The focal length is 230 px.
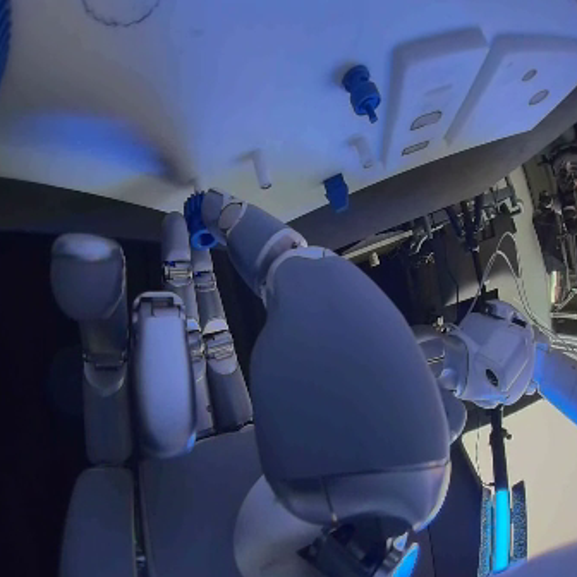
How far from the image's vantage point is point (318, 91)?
0.102 m

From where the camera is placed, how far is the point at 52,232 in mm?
104

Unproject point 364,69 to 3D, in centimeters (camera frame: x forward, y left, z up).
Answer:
(9.3, -4.0, 8.5)

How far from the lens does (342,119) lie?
129 millimetres

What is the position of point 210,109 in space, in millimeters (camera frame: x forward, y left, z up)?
(89, 33, 66)

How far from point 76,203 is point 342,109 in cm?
16.6

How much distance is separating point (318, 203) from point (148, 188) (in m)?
0.191

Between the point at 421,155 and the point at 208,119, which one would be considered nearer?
the point at 208,119

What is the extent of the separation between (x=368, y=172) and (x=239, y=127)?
0.512 feet

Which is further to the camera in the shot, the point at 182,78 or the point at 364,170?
the point at 364,170

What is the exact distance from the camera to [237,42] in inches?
2.53

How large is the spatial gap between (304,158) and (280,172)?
2.1 cm

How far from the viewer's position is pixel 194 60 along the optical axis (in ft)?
0.210

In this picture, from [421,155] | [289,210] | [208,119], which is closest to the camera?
[208,119]

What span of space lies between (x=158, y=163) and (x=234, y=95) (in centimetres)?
5.2

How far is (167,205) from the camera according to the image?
0.482 feet

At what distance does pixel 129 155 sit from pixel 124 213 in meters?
0.058

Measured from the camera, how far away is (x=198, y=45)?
2.33 inches

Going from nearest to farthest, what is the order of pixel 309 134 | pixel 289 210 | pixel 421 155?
pixel 309 134 → pixel 421 155 → pixel 289 210

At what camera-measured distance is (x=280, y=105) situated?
104 mm

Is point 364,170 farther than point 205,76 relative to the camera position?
Yes

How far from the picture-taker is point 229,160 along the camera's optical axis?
0.433 feet

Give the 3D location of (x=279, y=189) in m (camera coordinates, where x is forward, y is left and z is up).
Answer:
(0.197, 0.007, 0.070)
